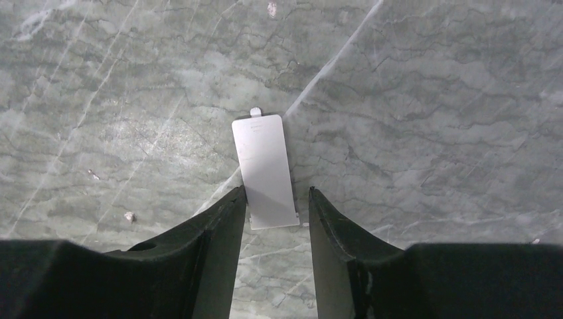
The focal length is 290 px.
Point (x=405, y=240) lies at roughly 16.2 cm from the camera.
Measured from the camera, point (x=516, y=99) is 13.3 cm away.
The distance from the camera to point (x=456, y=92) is 13.2 cm.
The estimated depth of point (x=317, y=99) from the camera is 13.5 cm.
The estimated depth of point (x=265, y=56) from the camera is 12.8 cm.
